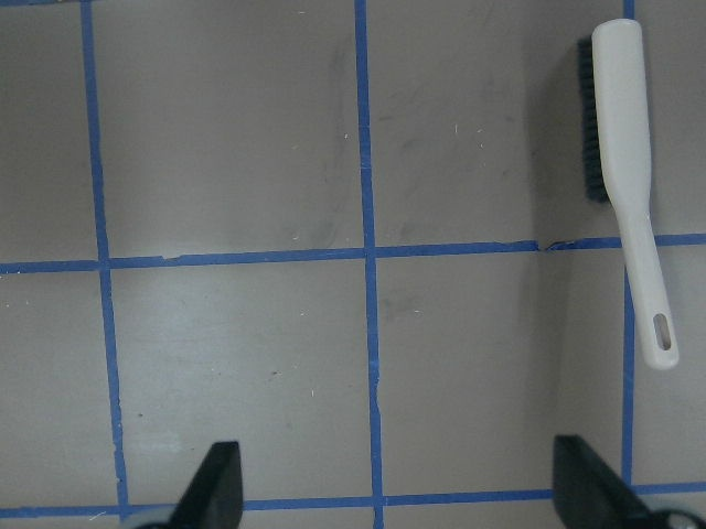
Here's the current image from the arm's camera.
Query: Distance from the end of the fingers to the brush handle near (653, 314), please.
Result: 32.1 cm
